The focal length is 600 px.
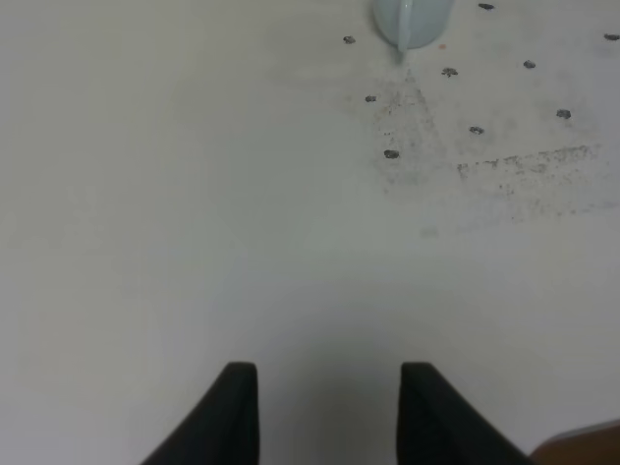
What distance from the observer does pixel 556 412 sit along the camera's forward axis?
1.088 ft

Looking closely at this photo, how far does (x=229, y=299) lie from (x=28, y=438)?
0.454 feet

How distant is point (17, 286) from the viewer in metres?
0.404

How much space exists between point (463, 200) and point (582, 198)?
79 mm

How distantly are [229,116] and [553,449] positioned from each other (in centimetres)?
32.6

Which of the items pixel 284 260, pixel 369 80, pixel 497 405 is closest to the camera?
pixel 497 405

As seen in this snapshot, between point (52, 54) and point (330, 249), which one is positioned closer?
point (330, 249)

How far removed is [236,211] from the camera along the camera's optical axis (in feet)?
1.399

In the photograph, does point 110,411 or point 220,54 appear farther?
point 220,54

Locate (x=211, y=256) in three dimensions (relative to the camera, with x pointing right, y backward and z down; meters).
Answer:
(-0.067, -0.407, 0.016)

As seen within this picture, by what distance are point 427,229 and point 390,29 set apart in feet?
0.663

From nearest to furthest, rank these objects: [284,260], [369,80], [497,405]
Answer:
1. [497,405]
2. [284,260]
3. [369,80]

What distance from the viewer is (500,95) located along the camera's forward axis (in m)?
0.471

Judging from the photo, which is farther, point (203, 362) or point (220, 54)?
point (220, 54)

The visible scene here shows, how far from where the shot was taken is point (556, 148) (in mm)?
436

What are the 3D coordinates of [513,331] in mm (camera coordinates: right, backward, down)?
(122, -360, 59)

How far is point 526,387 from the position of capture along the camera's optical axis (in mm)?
340

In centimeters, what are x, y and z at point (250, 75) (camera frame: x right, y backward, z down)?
(-5.0, -50.5, -13.2)

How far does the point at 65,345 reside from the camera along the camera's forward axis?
0.377m

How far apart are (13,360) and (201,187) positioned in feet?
0.548

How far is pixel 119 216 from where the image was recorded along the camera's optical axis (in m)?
0.431

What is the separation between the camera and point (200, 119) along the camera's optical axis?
0.480 m

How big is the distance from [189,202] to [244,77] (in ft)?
0.437
